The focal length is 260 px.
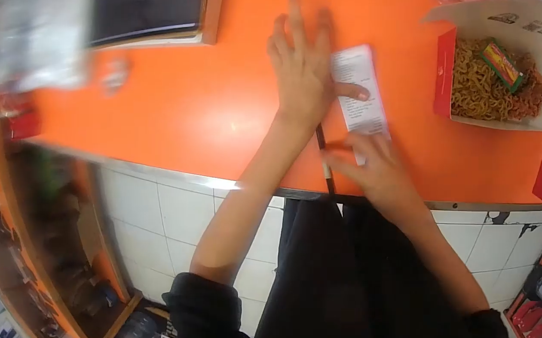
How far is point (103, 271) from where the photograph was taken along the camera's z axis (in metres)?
1.63

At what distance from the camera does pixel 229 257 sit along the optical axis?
1.002 ft

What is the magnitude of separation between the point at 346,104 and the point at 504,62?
234 millimetres

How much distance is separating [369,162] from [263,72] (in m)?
0.19

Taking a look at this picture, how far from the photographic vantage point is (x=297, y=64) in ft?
0.92

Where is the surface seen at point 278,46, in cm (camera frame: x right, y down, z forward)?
(0.6, -13.9, 27.8)

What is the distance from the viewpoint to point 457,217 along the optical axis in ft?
3.96

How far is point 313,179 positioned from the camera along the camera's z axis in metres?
0.38

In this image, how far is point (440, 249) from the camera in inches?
11.07

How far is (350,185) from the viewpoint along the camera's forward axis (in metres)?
0.37

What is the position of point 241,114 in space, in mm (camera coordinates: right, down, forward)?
(-43, -78, 376)

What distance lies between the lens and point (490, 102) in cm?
25.0

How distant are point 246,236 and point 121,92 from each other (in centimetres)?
32.3

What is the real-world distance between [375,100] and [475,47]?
0.17 meters

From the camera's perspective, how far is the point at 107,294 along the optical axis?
1.68m

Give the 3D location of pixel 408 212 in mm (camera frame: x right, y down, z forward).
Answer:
(164, 57, 287)

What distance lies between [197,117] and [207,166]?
0.08 meters
